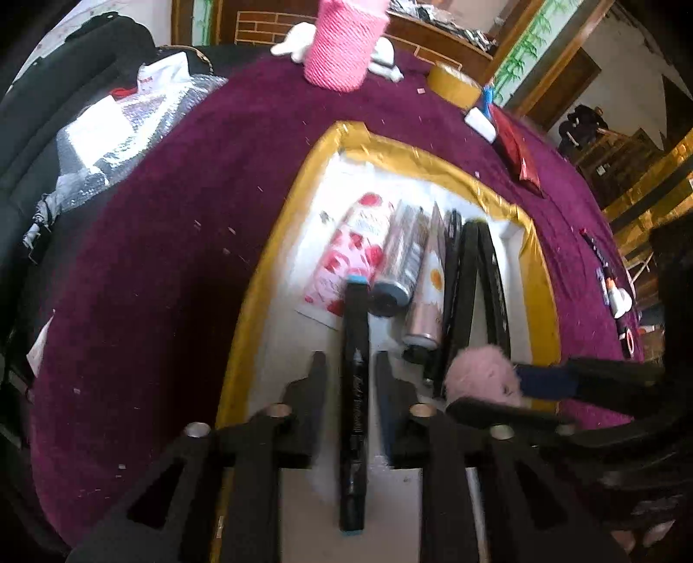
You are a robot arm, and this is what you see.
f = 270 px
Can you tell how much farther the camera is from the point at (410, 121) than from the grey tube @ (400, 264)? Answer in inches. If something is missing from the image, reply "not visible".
4.6 inches
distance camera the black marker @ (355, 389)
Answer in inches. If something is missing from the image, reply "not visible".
4.8 inches
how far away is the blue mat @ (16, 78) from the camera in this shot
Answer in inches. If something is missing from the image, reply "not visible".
not visible
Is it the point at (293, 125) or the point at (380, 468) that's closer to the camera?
The point at (380, 468)
